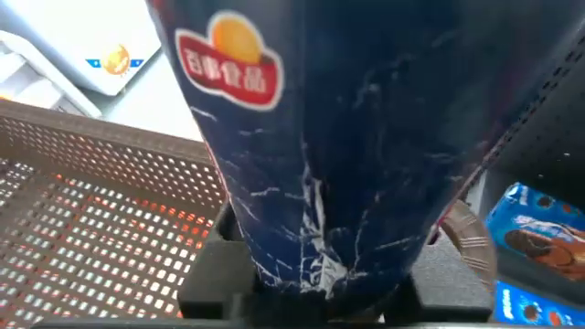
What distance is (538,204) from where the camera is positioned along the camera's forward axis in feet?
1.466

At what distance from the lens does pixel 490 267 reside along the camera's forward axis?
0.543 ft

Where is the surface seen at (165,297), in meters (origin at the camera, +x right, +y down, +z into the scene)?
(-0.109, 0.111, 0.256)

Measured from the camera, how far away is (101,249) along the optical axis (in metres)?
0.287

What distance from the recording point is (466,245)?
0.568 feet

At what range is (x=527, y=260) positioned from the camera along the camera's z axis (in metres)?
0.492

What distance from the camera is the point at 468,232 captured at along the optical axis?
177mm

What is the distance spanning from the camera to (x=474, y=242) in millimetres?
173

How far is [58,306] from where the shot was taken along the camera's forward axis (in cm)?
26.4

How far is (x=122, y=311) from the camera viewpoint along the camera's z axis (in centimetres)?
25.6
